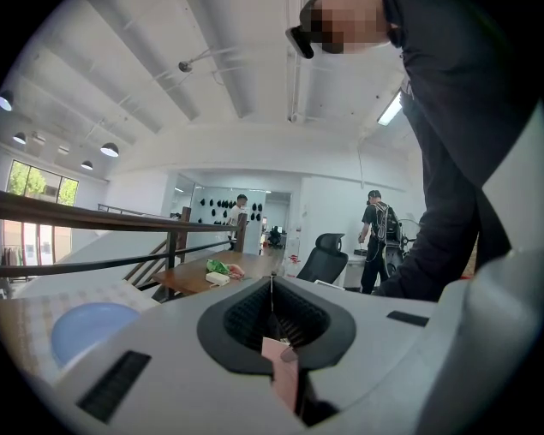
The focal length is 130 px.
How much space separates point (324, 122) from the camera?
2375mm

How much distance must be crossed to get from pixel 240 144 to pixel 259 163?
693 mm

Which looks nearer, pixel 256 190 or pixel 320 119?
pixel 320 119

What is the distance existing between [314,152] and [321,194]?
88.4cm

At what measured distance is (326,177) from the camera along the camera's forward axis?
240.3 cm

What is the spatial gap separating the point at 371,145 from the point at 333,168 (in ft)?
4.088

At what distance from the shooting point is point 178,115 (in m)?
2.493

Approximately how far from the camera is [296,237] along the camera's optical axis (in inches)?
134.10

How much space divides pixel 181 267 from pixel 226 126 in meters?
3.249

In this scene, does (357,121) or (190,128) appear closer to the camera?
(357,121)

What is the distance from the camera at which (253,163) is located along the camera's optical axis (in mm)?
2500

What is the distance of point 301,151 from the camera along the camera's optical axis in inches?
95.98

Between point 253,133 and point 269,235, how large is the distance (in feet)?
17.860

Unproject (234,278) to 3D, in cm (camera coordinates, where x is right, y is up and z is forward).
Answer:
(-22.4, -36.7, 71.9)

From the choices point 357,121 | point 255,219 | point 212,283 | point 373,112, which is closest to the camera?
point 212,283

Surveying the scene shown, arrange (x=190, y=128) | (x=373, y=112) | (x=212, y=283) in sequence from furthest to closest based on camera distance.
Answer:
(x=190, y=128), (x=373, y=112), (x=212, y=283)

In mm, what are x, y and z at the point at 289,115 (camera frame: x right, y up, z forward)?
(365, 2163, 2300)

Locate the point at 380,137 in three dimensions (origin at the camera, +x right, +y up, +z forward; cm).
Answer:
(253.9, 185.6, 219.8)

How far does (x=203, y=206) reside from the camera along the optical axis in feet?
15.048

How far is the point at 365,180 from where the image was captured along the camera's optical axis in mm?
2261

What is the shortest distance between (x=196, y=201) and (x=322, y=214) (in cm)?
445.4

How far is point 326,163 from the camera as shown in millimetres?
2367

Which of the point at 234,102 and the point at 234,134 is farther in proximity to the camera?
the point at 234,134
